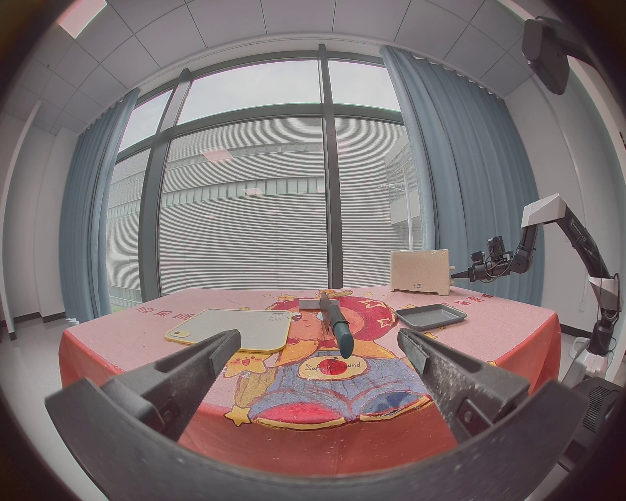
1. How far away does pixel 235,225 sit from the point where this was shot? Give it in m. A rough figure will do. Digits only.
1.11
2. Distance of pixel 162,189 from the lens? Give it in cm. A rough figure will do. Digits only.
112
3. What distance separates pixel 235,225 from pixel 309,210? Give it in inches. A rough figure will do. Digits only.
21
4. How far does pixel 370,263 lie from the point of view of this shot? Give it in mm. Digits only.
1072
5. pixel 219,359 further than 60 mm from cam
yes
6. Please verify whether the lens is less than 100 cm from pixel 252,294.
yes
